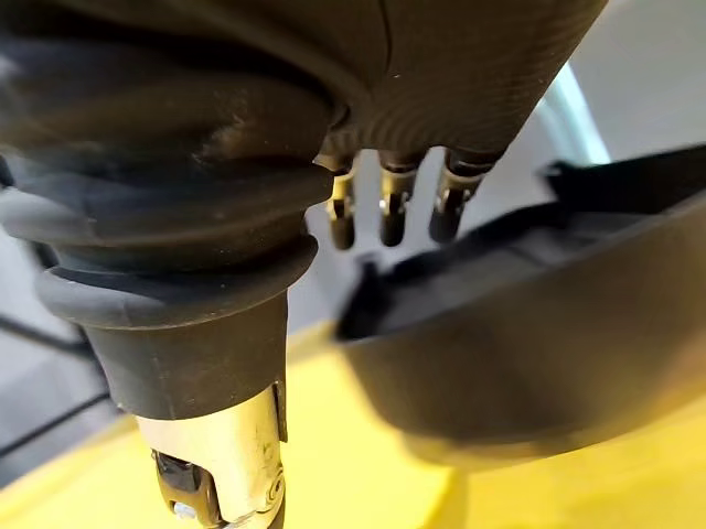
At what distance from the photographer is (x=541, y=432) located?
0.109 meters

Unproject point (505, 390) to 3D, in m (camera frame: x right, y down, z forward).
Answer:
(0.053, 0.037, 0.109)

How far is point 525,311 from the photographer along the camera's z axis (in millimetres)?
104

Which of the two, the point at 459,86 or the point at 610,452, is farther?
the point at 610,452

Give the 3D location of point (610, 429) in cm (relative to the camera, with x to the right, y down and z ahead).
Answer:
(8.4, 4.8, 10.6)

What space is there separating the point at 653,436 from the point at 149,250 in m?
0.149

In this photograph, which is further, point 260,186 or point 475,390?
point 475,390

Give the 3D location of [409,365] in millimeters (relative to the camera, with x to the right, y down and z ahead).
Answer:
(22, 30, 113)

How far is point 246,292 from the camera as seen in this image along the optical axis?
0.067 m

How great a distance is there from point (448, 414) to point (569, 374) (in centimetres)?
3.9

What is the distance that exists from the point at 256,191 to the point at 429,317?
0.076 metres

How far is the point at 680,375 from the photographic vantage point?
0.095 m

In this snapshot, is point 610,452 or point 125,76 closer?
point 125,76

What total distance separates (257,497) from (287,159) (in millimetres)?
88

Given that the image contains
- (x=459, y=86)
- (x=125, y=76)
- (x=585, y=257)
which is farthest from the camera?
(x=585, y=257)

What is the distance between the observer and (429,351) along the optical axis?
0.368 ft

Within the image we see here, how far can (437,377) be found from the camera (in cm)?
11.2

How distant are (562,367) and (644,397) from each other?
0.078 feet

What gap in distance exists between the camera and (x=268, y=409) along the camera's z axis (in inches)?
3.44

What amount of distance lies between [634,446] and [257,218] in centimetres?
13.6

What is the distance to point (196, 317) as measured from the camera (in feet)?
0.208

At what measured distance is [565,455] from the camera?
0.390 feet

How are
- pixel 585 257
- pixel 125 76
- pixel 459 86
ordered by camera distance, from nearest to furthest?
pixel 125 76 < pixel 459 86 < pixel 585 257
